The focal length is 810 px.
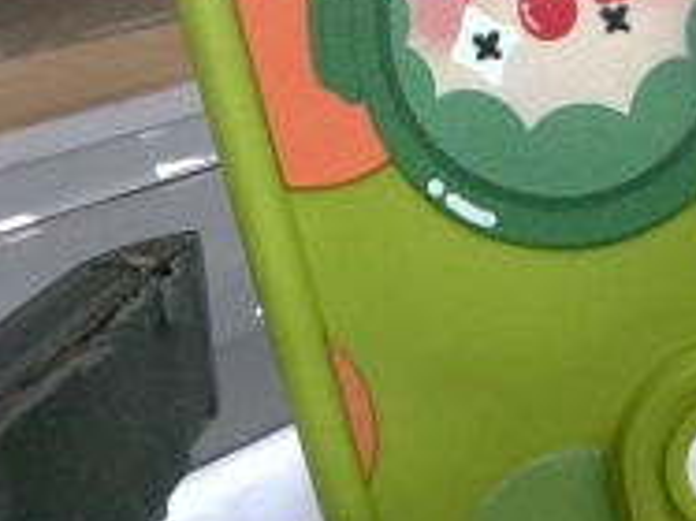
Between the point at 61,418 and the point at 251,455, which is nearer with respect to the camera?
the point at 61,418

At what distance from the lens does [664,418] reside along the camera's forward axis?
7.3 centimetres

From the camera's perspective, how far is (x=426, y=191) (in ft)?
0.249

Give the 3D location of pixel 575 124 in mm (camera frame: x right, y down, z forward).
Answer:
(21, -12, 71)

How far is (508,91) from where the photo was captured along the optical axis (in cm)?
7.2

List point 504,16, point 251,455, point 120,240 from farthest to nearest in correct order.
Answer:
point 251,455 > point 120,240 > point 504,16

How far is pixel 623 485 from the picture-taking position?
0.238ft

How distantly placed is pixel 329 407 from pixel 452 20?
0.038 metres

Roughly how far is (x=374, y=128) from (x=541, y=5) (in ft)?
0.077

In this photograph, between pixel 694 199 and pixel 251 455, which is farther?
pixel 251 455

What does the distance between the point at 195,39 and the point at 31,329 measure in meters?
0.033

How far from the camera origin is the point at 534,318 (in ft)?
0.246

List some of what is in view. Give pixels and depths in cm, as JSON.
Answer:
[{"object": "green phone case", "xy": [567, 258], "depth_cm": 7.3}]

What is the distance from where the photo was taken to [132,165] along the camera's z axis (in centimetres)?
34.1

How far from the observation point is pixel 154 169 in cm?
33.9

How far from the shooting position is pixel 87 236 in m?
0.176

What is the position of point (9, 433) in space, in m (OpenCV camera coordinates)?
(-0.027, 0.014, 0.075)
